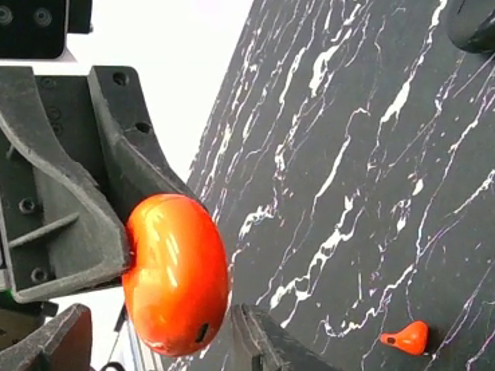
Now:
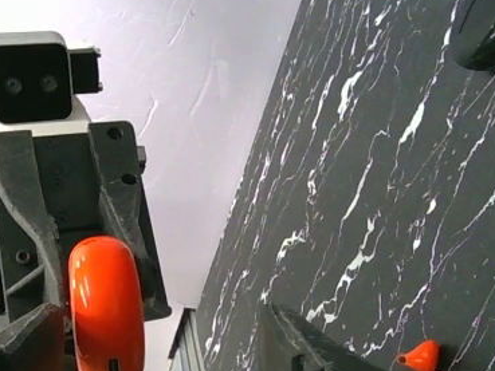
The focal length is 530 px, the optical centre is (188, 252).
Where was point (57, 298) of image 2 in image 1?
moved
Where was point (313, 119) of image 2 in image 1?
[280, 93]
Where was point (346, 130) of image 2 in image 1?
[320, 106]
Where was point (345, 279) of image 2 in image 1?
[319, 257]
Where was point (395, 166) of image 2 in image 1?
[376, 145]
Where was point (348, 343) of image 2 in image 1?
[323, 323]
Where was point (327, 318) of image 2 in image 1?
[300, 295]
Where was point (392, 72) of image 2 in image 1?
[372, 49]
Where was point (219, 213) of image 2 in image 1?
hidden
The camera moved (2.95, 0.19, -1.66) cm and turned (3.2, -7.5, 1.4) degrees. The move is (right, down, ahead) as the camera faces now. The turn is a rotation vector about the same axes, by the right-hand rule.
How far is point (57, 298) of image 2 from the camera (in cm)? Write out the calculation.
Same point in image 1: it moved, so can't triangulate
Depth: about 18.2 cm
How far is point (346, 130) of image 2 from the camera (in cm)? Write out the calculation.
Same point in image 1: (320, 106)
Lens distortion: small
Without the rotation = (320, 106) rotated by (-3.2, 7.5, -1.4) degrees = (391, 128)
Parallax in x = 391 - 346 = 45 px
Pixels from centre = 391 - 188 = 203 px
Depth = (focal length * move right - pixels from centre * move ahead) / parallax = (530 * 2.95 - 203 * (-1.66)) / 45 = (1563.5 - (-336.98)) / 45 = 1900.48 / 45 = 42.2 cm
